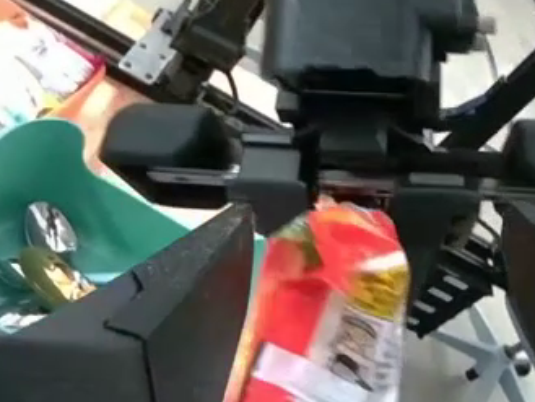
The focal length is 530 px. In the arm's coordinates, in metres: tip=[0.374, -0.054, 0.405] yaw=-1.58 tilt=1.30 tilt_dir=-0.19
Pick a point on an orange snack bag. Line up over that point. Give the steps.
Orange snack bag: pixel (334, 264)
Where the gripper would land: (323, 279)
Gap right in the picture ≈ 0.001 m
Gap up in the picture ≈ 0.004 m
Picture right, in the arm's axes = (cos(yaw), sin(yaw)) = (cos(-1.58), sin(-1.58)) = (-0.009, -1.000)
Picture up, in the arm's axes = (-sin(yaw), cos(yaw)) = (1.000, -0.009)
Move = gap right × picture right + gap up × picture up = 0.001 × (-0.009, -1.000) + 0.004 × (1.000, -0.009) = (0.004, -0.001) m
Goal = tip + move = (0.374, -0.054) + (0.004, -0.001) = (0.378, -0.055) m
Length of the move = √(0.004² + (-0.001)²) = 0.004 m
Lined up already (within 0.02 m)? 0.004 < 0.02, so yes
